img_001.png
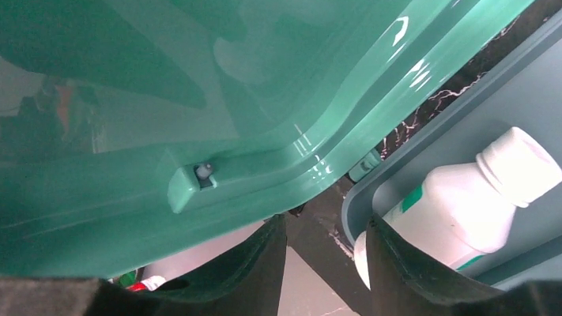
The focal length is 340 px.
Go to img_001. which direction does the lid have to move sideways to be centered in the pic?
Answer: Left.
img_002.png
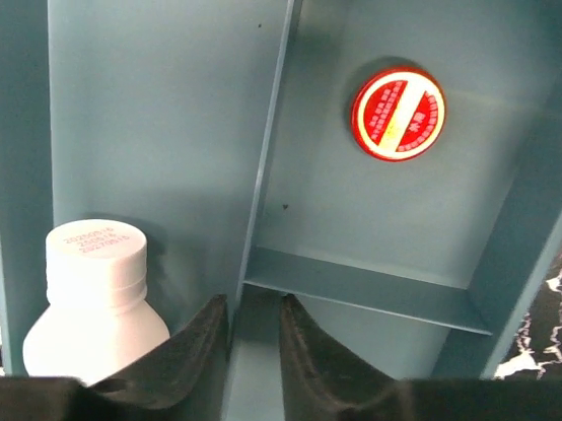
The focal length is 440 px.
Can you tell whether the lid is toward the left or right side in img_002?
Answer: Left.
